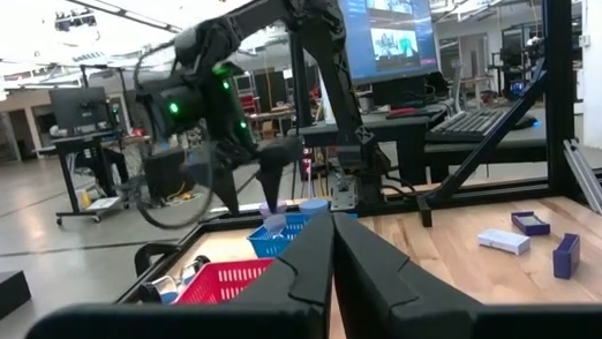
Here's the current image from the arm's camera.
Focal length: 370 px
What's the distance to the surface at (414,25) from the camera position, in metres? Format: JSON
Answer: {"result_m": 1.282}
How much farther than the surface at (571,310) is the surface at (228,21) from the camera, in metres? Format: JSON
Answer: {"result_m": 0.448}
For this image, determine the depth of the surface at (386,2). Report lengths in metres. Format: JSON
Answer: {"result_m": 1.134}
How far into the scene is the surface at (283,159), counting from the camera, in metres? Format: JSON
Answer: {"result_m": 0.516}
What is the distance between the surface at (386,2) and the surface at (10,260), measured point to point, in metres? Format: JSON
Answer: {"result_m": 3.020}
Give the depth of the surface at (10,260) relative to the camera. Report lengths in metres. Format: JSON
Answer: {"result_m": 2.641}
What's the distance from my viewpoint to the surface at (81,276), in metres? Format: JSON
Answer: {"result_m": 2.250}
